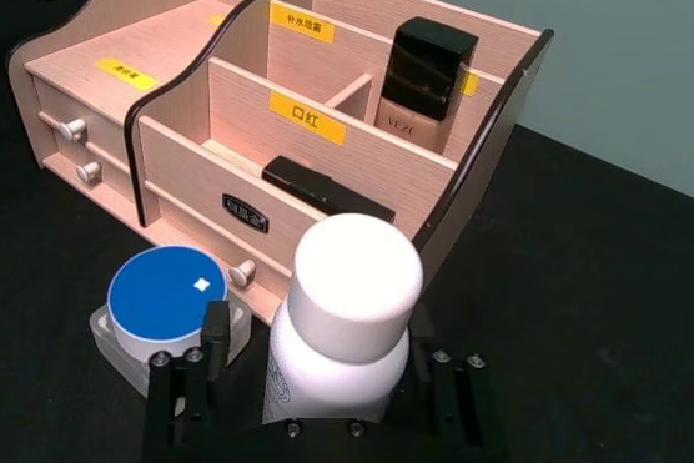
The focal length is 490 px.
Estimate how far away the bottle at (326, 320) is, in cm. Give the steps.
Actual size ≈ 3.9 cm
Edge pixels: (278, 311), (407, 337)
Size in the image = √((407 − 278)² + (337 − 311)²) = 132 px
Distance from the camera = focal length × actual size ÷ size in the image = 490 × 3.9 ÷ 132 = 14.5 cm
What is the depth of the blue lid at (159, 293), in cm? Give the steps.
Actual size ≈ 5.3 cm
Edge pixels: (109, 293), (226, 293)
Size in the image = 226 − 109 = 117 px
Distance from the camera = focal length × actual size ÷ size in the image = 490 × 5.3 ÷ 117 = 22.2 cm
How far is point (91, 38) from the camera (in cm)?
34.9
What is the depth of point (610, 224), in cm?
36.2
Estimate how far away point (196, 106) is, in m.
0.305
